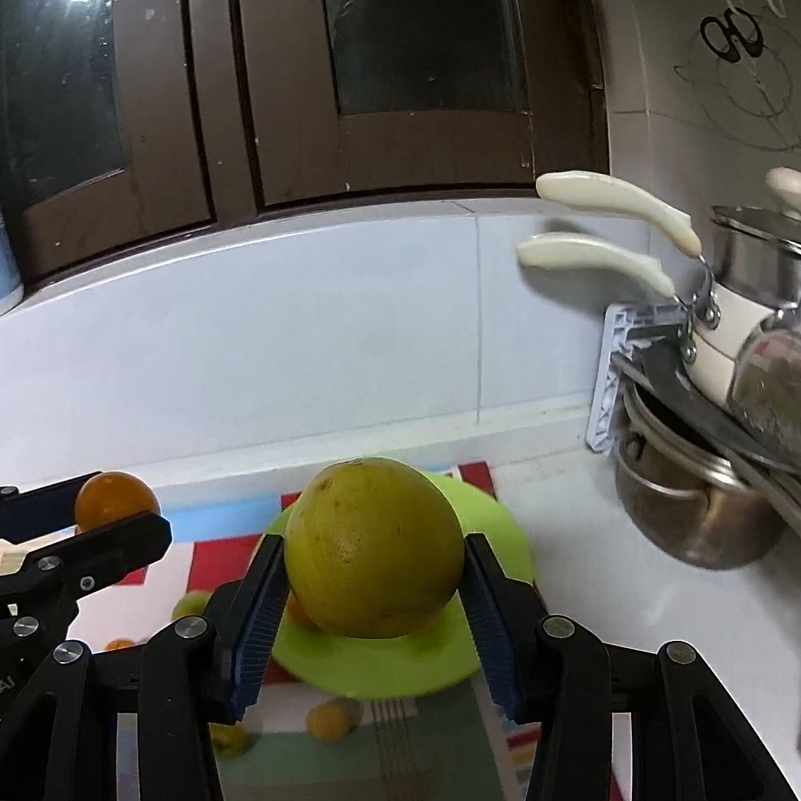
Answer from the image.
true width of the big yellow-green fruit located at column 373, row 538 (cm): 4.3
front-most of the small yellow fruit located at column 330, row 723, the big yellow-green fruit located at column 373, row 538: big yellow-green fruit
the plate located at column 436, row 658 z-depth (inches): 10.1
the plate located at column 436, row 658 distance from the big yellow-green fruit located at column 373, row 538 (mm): 214
